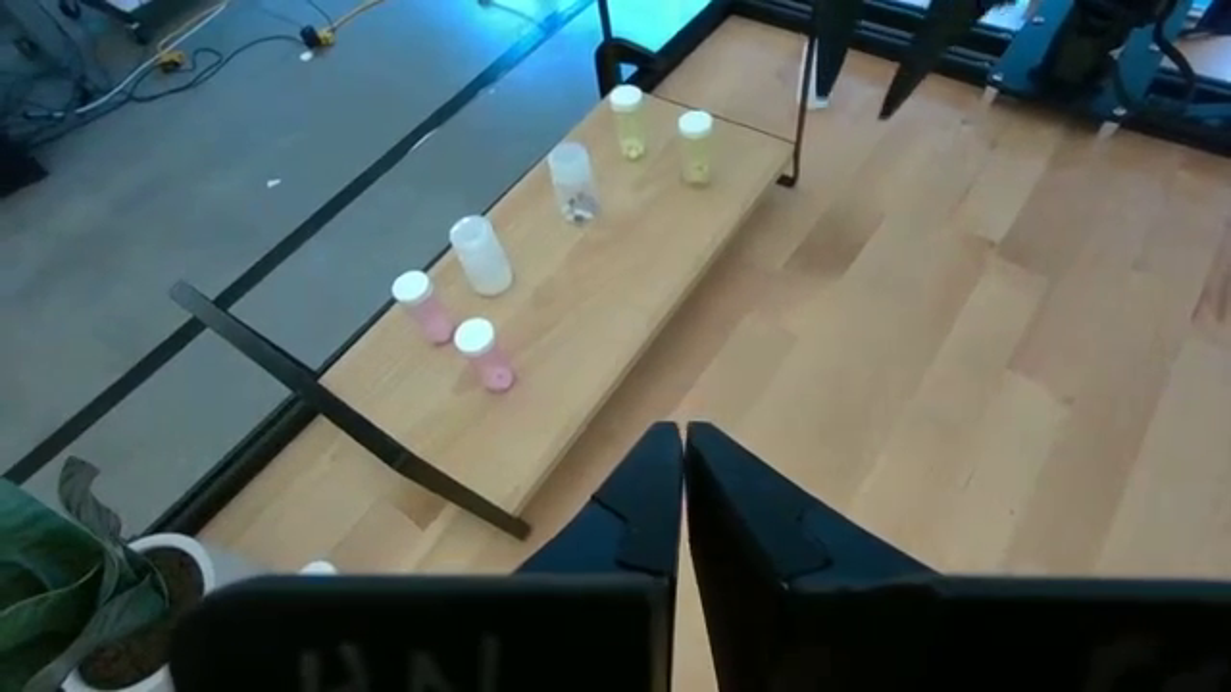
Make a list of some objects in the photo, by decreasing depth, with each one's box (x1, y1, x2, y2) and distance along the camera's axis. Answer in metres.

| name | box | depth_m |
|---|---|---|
| clear plastic container | [610, 85, 646, 161] | 0.517 |
| clear plastic container | [548, 142, 598, 225] | 0.514 |
| yellow bottle with white lid | [677, 110, 714, 186] | 0.496 |
| clear plastic container | [450, 215, 514, 296] | 0.468 |
| pink bottle with white lid | [392, 271, 454, 344] | 0.439 |
| pink bottle with white lid | [454, 317, 515, 392] | 0.410 |
| white plant pot | [62, 534, 256, 692] | 0.384 |
| green leafy plant | [0, 457, 167, 692] | 0.294 |

